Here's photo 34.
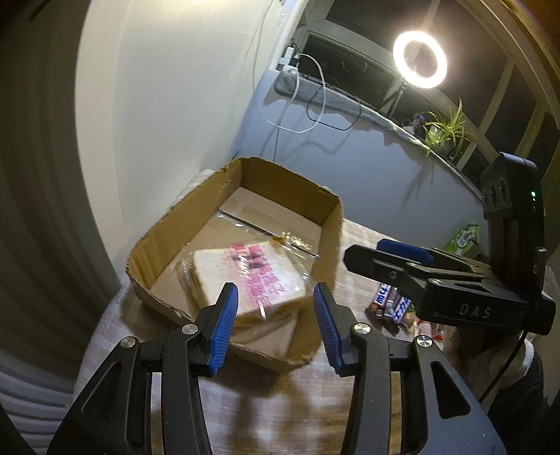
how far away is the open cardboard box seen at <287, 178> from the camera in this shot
33.0 cm
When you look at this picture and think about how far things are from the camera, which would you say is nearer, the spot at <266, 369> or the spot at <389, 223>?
The spot at <266, 369>
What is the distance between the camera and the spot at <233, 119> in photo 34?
47.3 cm
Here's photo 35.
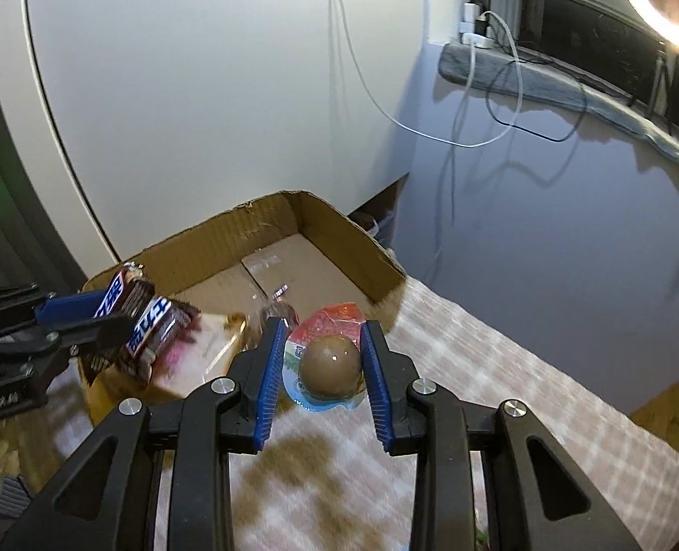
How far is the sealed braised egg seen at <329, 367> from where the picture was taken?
10.5 cm
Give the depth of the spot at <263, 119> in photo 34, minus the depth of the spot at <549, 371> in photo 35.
43.1 cm
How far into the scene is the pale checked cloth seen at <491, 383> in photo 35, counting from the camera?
23.3 cm
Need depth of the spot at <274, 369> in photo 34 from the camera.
15.3 cm
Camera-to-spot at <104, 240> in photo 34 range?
13.7 cm
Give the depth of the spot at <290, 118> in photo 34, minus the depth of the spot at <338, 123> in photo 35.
22.1 cm
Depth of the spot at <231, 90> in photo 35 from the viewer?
27.2 cm
